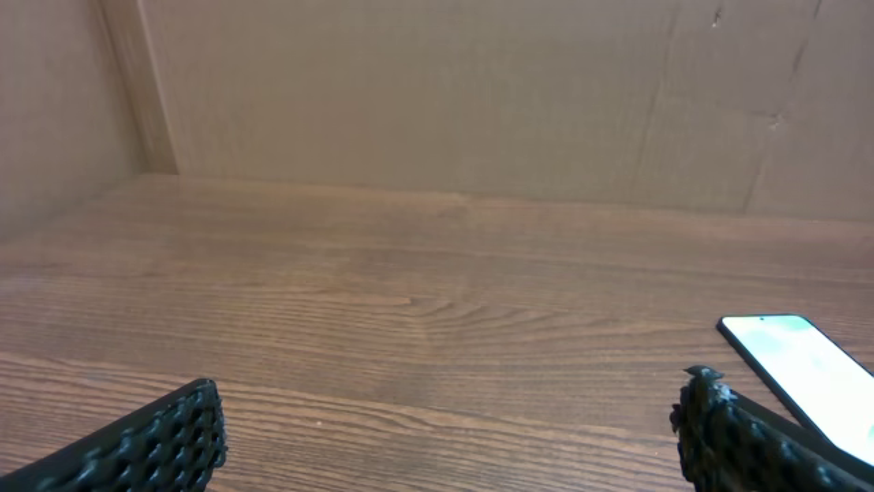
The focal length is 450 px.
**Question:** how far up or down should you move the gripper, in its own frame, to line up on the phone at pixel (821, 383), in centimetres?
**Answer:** Go 15.3 cm down.

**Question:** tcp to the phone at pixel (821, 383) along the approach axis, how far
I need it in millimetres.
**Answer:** 169 mm.

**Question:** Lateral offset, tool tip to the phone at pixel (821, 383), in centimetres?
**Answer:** 27.5 cm right, roughly.

